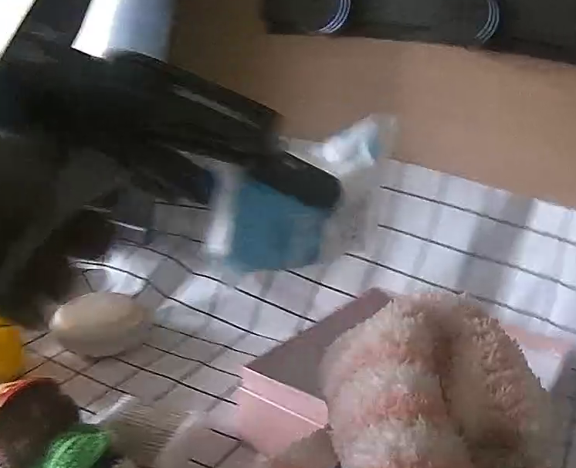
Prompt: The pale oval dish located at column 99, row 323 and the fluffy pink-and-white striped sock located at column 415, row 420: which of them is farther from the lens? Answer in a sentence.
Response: That would be the pale oval dish.

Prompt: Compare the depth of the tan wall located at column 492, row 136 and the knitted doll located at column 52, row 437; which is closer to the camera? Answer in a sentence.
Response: The knitted doll is closer.

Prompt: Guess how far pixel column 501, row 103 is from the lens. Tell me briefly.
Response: About 51.9 cm.

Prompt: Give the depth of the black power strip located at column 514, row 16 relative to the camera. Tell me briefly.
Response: Roughly 48.1 cm from the viewpoint.

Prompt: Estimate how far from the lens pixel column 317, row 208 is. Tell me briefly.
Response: Roughly 29.8 cm.

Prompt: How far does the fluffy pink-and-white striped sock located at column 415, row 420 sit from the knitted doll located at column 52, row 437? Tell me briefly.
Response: 32.3 cm

